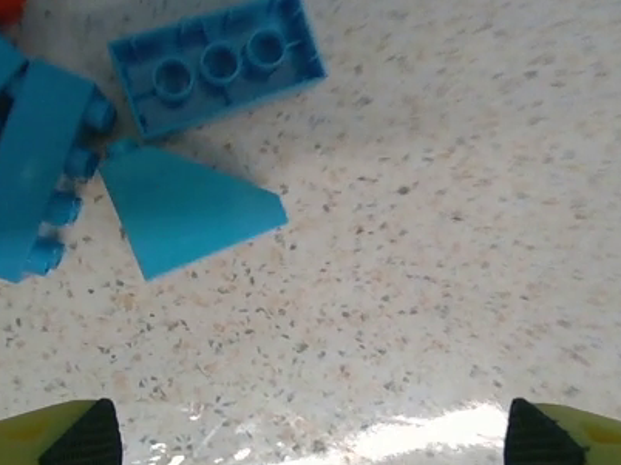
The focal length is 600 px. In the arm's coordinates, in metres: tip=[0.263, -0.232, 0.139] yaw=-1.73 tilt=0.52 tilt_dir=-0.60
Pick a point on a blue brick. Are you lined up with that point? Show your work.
Blue brick: at (196, 70)
Spot straight below the gripper: (231, 305)
Offset right in the picture ≈ -0.013 m
Offset up in the picture ≈ 0.080 m
Picture right, in the arm's axes = (cos(yaw), sin(yaw)) = (cos(-1.73), sin(-1.73)) = (-0.159, -0.987)
Picture up, in the arm's axes = (-sin(yaw), cos(yaw)) = (0.987, -0.159)
Move = offset right × picture right + offset up × picture up = -0.013 × (-0.159, -0.987) + 0.080 × (0.987, -0.159) = (0.081, 0.000) m
New position = tip + move = (0.263, -0.232) + (0.081, 0.000) = (0.344, -0.232) m
Length of the move = √(0.081² + 0.000²) = 0.081 m
Lined up (within 0.02 m)? 0.081 ≥ 0.02, so no
